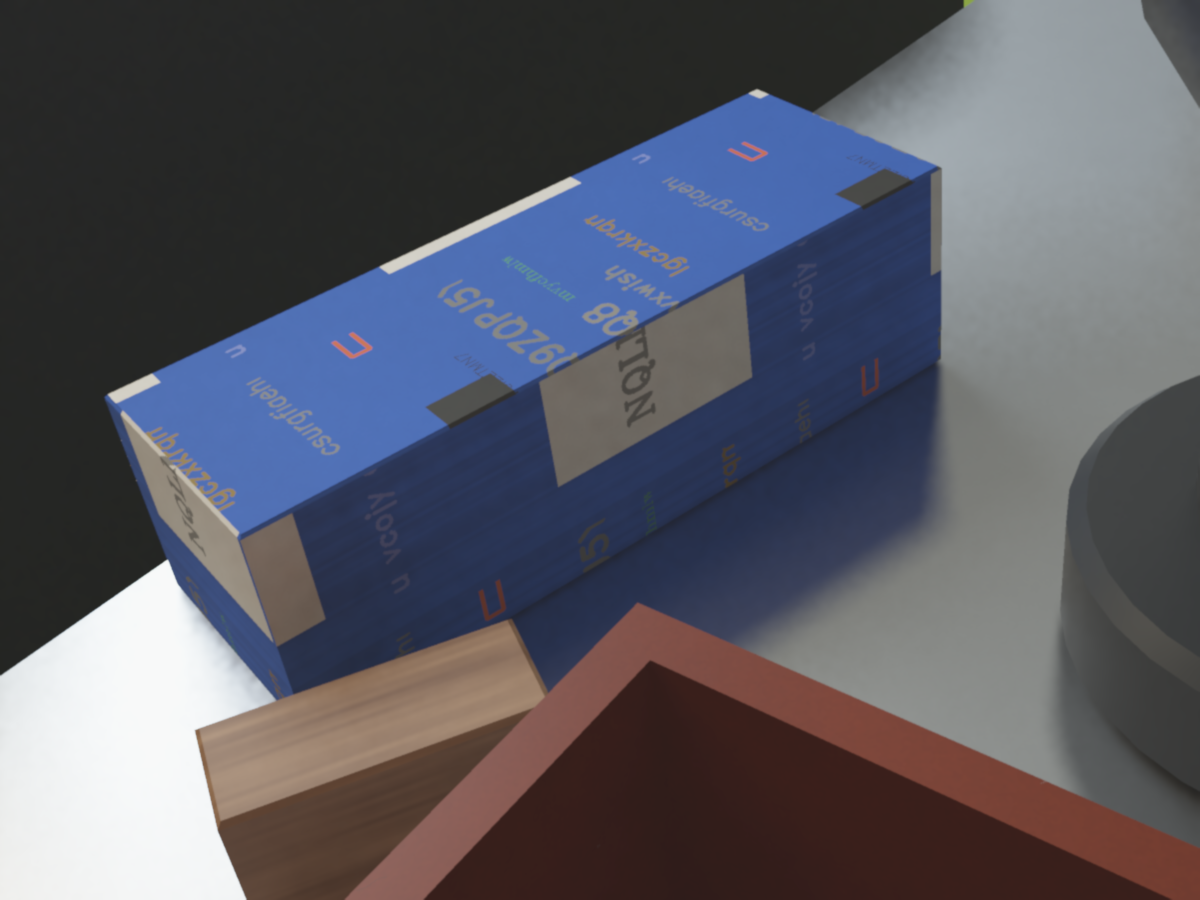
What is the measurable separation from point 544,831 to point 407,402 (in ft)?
0.586

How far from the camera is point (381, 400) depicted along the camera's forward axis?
0.368 m

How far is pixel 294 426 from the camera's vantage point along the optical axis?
0.364 metres

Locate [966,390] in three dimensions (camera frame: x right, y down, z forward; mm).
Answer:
(102, -17, 447)

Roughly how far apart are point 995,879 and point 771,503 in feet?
0.762

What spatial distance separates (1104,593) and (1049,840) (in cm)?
16.3

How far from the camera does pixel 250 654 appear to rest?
383 millimetres

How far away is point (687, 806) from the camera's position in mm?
225

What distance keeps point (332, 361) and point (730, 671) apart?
20.1cm

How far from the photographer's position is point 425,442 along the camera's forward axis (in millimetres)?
354

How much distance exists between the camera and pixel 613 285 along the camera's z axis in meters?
0.394

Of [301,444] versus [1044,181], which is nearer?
[301,444]

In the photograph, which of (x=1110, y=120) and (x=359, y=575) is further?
(x=1110, y=120)

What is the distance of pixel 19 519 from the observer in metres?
0.617

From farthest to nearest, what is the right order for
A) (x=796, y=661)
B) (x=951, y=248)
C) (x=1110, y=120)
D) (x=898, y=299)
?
(x=1110, y=120)
(x=951, y=248)
(x=898, y=299)
(x=796, y=661)

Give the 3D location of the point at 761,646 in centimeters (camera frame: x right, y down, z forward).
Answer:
(3.8, 4.6, 37.9)

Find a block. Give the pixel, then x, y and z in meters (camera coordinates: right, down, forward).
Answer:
(359, 761), at (-0.047, 0.061, 0.317)

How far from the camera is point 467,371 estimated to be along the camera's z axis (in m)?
0.373
